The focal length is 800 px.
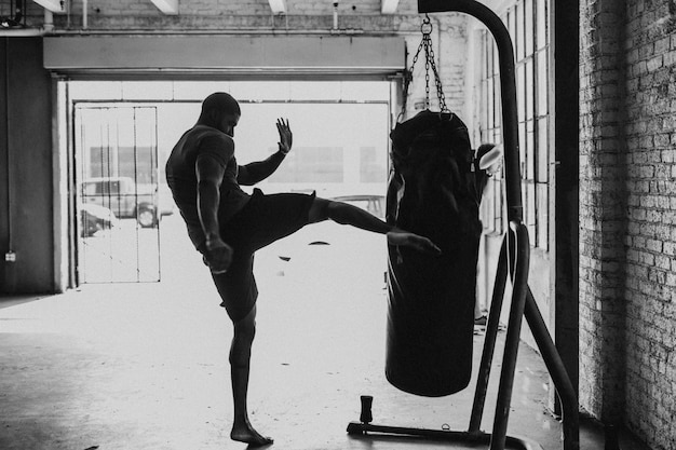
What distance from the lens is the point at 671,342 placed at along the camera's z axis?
139 inches

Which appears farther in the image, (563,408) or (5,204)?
(5,204)

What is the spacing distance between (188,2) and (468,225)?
20.5 feet

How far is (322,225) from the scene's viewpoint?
466 inches

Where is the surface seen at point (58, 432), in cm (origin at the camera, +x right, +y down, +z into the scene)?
(-148, 110, 422)

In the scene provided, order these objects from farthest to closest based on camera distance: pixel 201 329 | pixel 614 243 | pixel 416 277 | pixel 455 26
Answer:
pixel 455 26 > pixel 201 329 > pixel 614 243 > pixel 416 277

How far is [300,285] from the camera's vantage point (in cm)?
999

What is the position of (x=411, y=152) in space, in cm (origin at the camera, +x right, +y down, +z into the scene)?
(32, -31, 342)

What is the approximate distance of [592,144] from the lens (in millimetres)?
4168

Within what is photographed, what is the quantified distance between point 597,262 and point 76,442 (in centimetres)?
283

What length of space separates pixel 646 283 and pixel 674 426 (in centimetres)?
68

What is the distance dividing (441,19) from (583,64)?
4.53 meters

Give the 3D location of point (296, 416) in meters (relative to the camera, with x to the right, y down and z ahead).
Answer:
(-0.23, 1.07, 4.49)

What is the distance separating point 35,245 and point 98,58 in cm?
225

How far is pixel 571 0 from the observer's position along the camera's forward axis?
13.4ft

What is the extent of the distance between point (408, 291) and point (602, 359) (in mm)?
1406

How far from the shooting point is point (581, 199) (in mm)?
4344

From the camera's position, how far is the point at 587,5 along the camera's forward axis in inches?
165

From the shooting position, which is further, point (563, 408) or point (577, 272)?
point (577, 272)

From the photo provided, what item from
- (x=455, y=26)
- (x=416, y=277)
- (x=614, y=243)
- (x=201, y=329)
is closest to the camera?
(x=416, y=277)

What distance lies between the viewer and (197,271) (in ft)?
37.4

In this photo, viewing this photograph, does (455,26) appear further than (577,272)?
Yes

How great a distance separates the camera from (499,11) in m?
7.18
